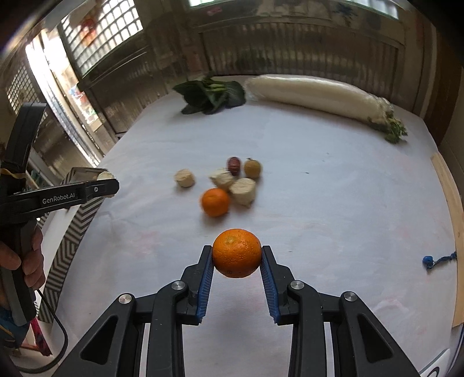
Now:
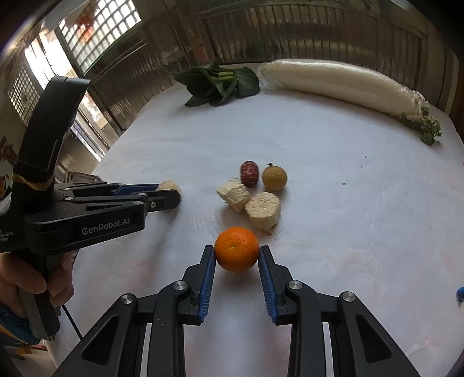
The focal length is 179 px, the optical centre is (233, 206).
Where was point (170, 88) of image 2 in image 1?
[166, 96]
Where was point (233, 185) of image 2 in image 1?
[221, 172]
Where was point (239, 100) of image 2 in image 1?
[227, 110]
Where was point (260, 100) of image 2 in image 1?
[245, 110]
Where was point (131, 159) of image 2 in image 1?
[134, 157]
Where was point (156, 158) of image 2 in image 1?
[157, 155]
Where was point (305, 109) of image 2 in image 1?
[281, 117]
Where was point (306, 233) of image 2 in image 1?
[275, 207]
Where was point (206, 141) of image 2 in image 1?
[200, 142]
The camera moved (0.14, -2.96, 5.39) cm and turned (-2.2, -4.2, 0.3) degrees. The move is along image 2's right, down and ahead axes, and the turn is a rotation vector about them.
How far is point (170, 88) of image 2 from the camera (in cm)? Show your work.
Match in image 1: (166, 96)
Lens distortion: too large to triangulate
Depth by eye ≈ 44.6 cm
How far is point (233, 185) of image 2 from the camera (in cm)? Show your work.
Match in image 1: (221, 172)
Lens distortion: small
Corrected for the turn = (221, 172) rotated by (2.2, 4.2, -0.3) degrees = (234, 165)
Disparity in y = 165 - 185 = -20 px
Pixels from centre = 165 - 206 = -41 px
Depth = (focal length · move down - pixels from centre · move ahead) / disparity = (179 · (-2.96) - (-41) · 5.39) / (-20) = (-529.84 - (-220.99)) / (-20) = -308.85 / (-20) = 15.4 cm
